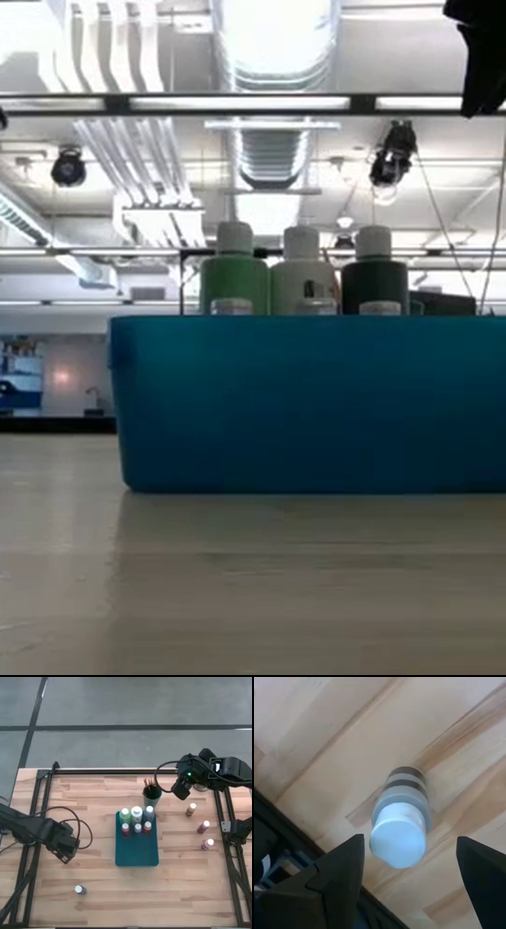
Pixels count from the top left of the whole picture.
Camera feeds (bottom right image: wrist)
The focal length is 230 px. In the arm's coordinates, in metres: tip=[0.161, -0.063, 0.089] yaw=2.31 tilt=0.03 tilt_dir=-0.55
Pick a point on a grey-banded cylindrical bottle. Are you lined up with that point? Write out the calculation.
Grey-banded cylindrical bottle: pixel (401, 817)
Going straight down, the gripper lands at: (411, 844)
Gap right in the picture ≈ -0.005 m
Gap up in the picture ≈ 0.015 m
Picture right, in the arm's axes = (cos(yaw), sin(yaw)) = (cos(2.31), sin(2.31)) = (-0.674, 0.739)
Picture up, in the arm's axes = (-sin(yaw), cos(yaw)) = (-0.739, -0.674)
Move = gap right * picture right + gap up * picture up = -0.005 * (-0.674, 0.739) + 0.015 * (-0.739, -0.674) = (-0.008, -0.014) m
New position = tip + move = (0.161, -0.063) + (-0.008, -0.014) = (0.153, -0.077) m
Distance to move = sqrt((-0.008)^2 + (-0.014)^2) = 0.016 m
Lined up (within 0.02 m)? 0.016 < 0.02, so yes
